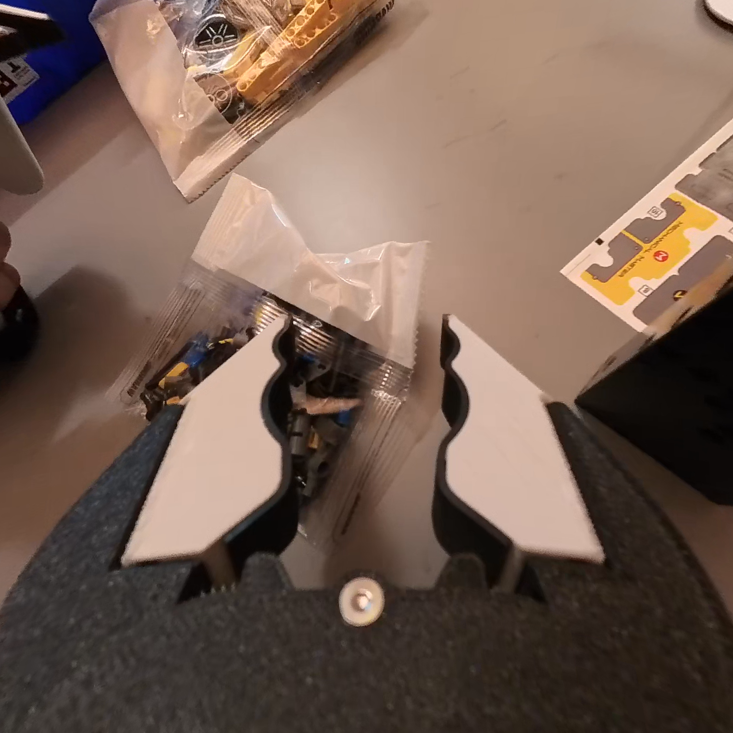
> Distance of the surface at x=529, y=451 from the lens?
approx. 8.0 cm
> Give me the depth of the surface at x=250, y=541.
approx. 6.7 cm
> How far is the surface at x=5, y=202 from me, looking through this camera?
approx. 26.7 cm
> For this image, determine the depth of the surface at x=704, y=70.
approx. 18.1 cm
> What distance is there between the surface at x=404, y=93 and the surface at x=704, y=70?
approx. 14.7 cm
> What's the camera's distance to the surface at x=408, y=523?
approx. 15.4 cm
